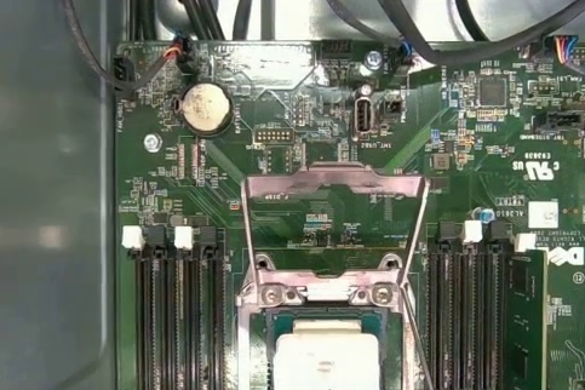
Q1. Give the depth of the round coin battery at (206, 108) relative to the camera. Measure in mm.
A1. About 200 millimeters.

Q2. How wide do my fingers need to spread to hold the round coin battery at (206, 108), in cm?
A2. Maybe 2.0 centimeters.

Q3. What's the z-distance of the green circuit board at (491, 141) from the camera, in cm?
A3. It's 20.8 centimeters away.

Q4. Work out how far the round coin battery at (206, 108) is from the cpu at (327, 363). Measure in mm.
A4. About 118 millimeters.

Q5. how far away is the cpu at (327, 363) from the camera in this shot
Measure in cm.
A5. It's 20.1 centimeters away.

